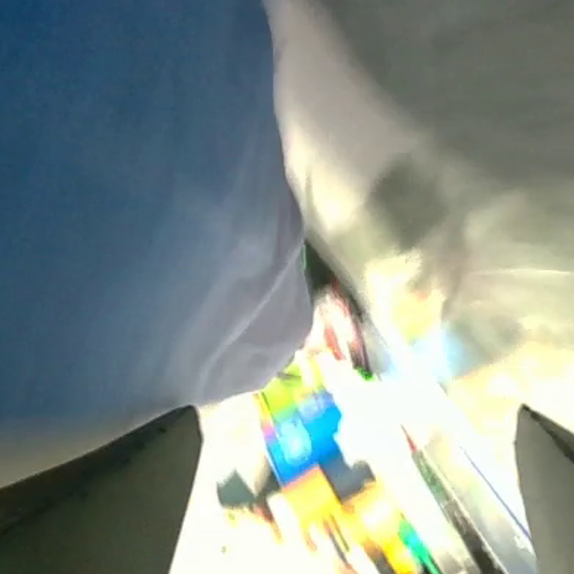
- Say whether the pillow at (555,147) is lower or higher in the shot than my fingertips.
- Higher.
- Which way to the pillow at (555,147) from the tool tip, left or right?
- Right.
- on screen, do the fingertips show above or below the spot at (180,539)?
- Above.
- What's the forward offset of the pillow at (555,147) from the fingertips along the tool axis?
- 2.5 cm.
